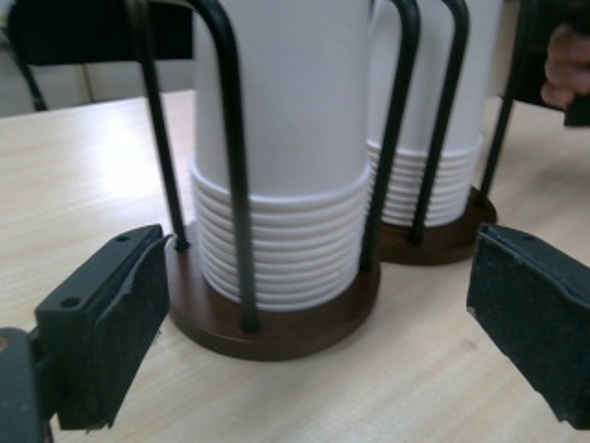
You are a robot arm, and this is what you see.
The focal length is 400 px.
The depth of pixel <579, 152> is 36 cm.
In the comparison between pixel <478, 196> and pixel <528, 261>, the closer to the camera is pixel <528, 261>.
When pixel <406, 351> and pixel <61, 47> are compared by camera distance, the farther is pixel <61, 47>.
